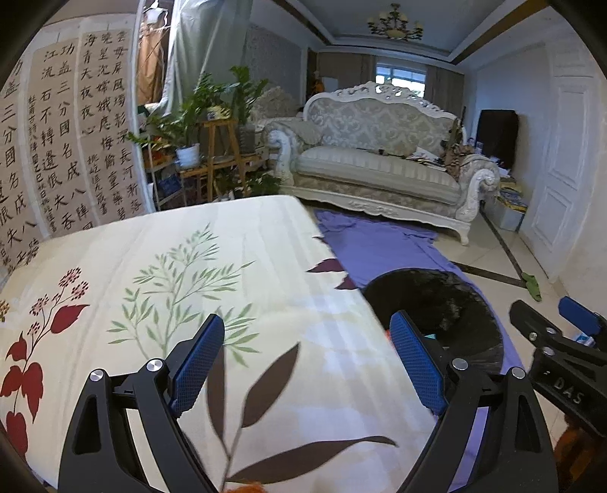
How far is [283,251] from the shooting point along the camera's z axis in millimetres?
322

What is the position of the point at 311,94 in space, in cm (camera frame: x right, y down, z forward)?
(10.1, -354.7, 426.4)

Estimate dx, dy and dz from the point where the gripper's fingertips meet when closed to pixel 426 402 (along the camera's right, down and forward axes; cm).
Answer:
(4.5, 2.0, -6.6)

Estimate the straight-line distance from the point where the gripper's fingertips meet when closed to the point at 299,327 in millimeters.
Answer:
98

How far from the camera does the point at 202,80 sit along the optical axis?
1040mm

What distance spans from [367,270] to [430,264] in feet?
1.49

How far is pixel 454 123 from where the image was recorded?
158.4cm

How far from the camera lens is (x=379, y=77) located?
4.33 metres

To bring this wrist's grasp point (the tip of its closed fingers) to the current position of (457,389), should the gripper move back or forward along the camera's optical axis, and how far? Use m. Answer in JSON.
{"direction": "back", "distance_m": 0.076}

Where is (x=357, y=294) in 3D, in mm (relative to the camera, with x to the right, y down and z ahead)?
(58, 44, 259)

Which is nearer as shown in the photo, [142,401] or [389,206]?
[142,401]

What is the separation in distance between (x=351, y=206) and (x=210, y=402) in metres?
1.72

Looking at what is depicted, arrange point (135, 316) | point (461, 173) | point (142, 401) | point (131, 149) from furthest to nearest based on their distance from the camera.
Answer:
point (461, 173) → point (131, 149) → point (135, 316) → point (142, 401)

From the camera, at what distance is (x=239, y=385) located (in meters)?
0.17

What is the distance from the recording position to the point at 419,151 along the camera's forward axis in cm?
177.2

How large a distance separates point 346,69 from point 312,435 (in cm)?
626.7

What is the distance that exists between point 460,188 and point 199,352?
1827mm

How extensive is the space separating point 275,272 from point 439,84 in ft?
19.95

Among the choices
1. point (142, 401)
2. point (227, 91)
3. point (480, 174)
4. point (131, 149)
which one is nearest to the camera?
point (142, 401)

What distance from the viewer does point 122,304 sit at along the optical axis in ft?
0.72

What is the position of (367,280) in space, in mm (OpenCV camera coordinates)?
(325, 133, 1206)

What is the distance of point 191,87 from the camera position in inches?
44.85

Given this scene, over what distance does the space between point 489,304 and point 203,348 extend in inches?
59.26

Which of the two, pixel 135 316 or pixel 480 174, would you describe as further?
pixel 480 174

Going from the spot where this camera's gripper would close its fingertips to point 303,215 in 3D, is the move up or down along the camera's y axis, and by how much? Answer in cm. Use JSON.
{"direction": "up", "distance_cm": 10.7}

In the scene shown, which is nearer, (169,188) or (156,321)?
(156,321)

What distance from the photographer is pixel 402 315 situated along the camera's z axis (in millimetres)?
105
